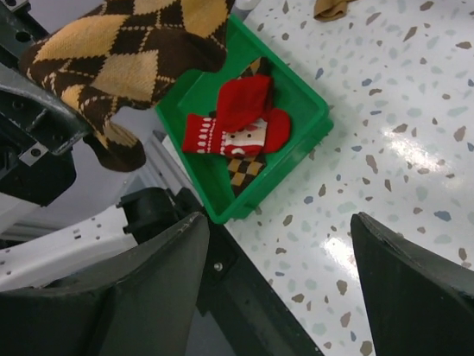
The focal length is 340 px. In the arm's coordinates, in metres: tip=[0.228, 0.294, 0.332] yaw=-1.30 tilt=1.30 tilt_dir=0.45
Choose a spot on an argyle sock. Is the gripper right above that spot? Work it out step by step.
Argyle sock: at (120, 57)
Going straight down, the gripper lands at: (430, 273)
Gap right in the image ≈ -0.087 m
Gap up in the image ≈ 0.101 m
Image right, in the arm's axes = (cos(yaw), sin(yaw)) = (cos(-1.30), sin(-1.30)) = (0.267, -0.964)
Image up, in the arm's axes = (-sin(yaw), cos(yaw)) = (0.964, 0.267)
Move = gap right · image right + gap up · image up = -0.087 · (0.267, -0.964) + 0.101 · (0.964, 0.267) = (0.074, 0.111) m
Target = tip + move = (0.228, 0.294) + (0.074, 0.111) = (0.302, 0.405) m
Distance to move = √(0.074² + 0.111²) = 0.133 m
Lined up (within 0.02 m)? 0.133 ≥ 0.02, so no
